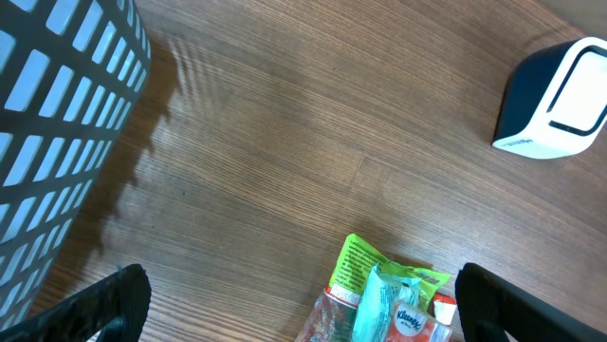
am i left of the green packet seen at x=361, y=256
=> yes
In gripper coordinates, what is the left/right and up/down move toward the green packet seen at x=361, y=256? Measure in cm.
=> right 6.3 cm, down 16.0 cm
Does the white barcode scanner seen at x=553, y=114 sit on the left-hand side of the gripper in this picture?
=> no
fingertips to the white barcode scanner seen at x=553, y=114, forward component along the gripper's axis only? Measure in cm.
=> around 25.1 cm
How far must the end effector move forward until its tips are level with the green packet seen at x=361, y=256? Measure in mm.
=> around 191 mm
